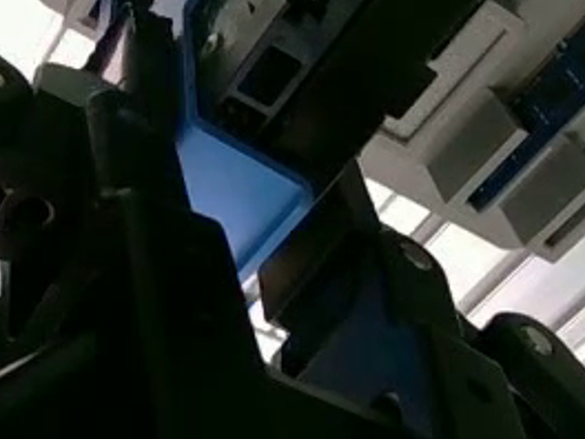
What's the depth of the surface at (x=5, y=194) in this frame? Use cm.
10.5 cm

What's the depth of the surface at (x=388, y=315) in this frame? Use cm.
11.2 cm

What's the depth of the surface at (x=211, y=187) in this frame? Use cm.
12.3 cm

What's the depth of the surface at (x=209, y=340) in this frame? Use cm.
8.0 cm

